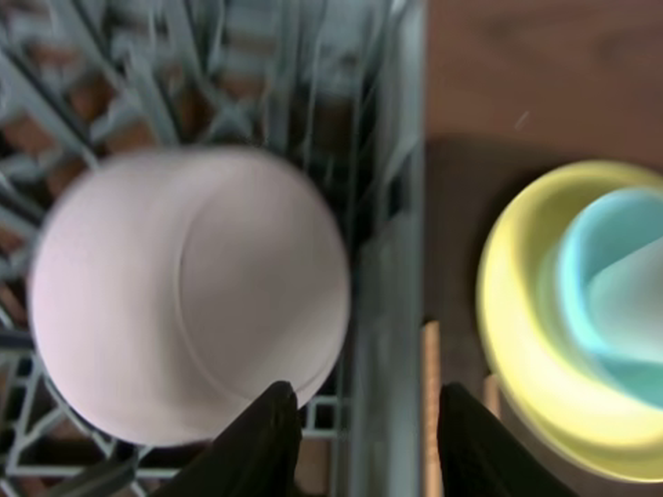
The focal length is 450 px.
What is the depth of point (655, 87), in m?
0.347
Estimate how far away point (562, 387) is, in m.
0.263
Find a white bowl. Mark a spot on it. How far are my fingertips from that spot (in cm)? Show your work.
Where the fingertips would meet: pixel (358, 408), depth ≈ 9.5 cm
White bowl: pixel (187, 289), depth ≈ 13.0 cm
Forward = object depth - fingertip depth = 13.0 - 9.5 = 3.5 cm
Right of the fingertips ≈ -5.0 cm
Down from the fingertips ≈ -2.2 cm
Distance = √(forward² + right² + down²) = √(3.5² + (-5.0)² + (-2.2)²) = 6.5 cm
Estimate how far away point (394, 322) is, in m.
0.162
